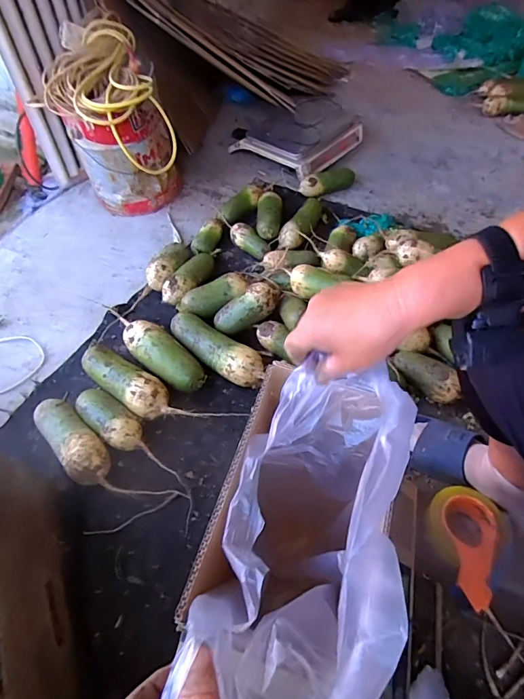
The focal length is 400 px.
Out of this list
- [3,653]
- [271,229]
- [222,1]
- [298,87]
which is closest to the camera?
[3,653]

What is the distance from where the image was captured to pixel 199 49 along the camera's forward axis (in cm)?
106.9

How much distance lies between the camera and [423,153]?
4.154 feet

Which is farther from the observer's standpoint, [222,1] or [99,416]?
[222,1]

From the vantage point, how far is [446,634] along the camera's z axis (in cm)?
58.6

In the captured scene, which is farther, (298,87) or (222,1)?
(222,1)

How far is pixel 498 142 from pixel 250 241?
85.4 cm

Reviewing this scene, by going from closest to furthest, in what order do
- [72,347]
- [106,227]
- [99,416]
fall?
1. [99,416]
2. [72,347]
3. [106,227]

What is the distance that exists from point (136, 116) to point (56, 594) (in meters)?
0.993

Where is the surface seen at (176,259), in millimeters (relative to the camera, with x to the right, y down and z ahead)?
(-209, -221, 984)

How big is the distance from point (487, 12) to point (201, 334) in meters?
1.625

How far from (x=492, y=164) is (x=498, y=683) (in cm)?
122.4

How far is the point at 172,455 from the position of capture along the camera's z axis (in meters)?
0.758

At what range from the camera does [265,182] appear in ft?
3.965

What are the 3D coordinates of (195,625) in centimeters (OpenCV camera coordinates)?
(-4.3, 17.9, 26.0)

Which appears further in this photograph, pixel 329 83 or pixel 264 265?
pixel 329 83

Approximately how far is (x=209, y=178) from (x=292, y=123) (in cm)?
29.7

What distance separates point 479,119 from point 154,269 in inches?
45.43

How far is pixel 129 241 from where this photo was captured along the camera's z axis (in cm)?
113.3

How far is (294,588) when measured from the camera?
480 millimetres

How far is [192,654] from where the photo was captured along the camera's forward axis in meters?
0.235

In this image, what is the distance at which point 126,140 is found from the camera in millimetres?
985

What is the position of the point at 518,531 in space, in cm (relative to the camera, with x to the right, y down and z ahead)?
(40.5, 28.6, 63.1)
